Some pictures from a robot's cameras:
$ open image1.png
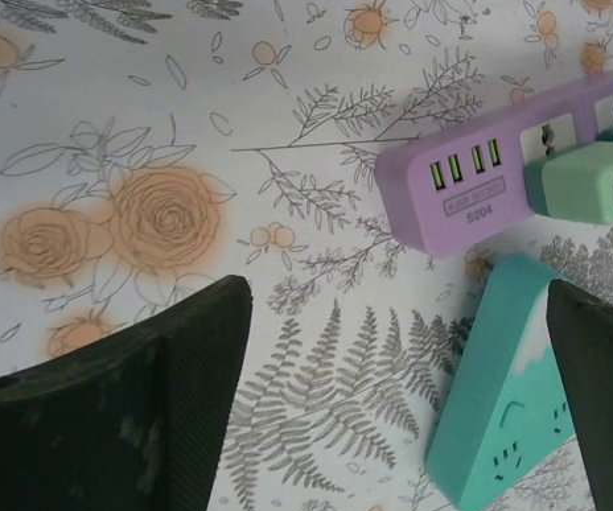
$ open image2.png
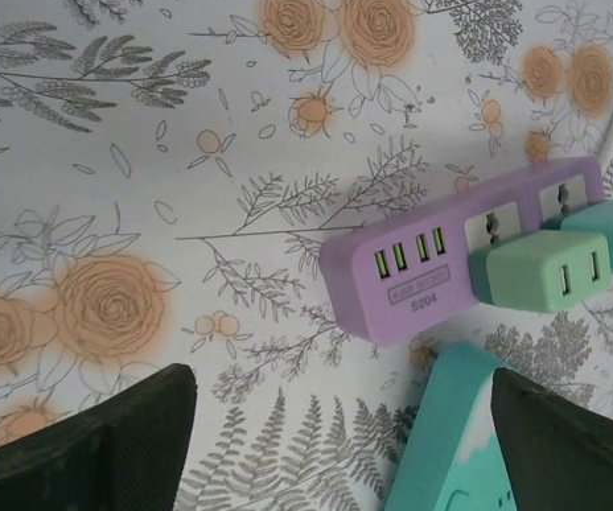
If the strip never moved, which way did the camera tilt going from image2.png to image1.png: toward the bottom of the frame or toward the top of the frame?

toward the bottom of the frame

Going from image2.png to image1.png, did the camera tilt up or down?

down

